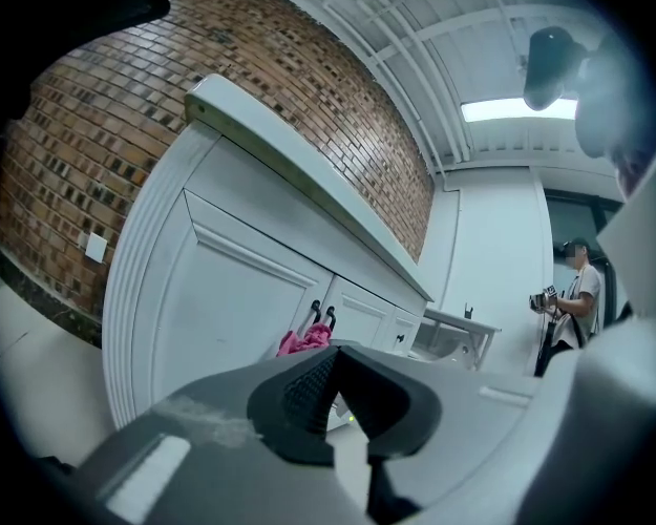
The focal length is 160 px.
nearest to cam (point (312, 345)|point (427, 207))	point (312, 345)
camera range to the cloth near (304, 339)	25 centimeters
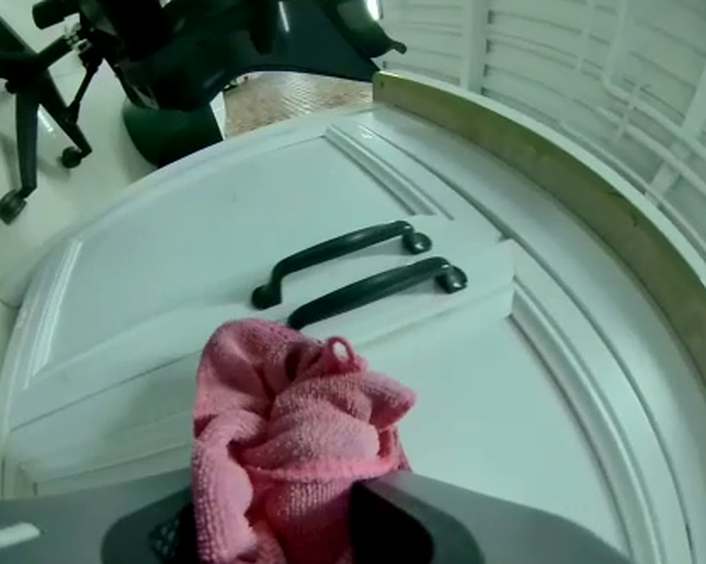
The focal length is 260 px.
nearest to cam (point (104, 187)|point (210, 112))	point (104, 187)
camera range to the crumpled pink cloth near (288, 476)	6 centimeters
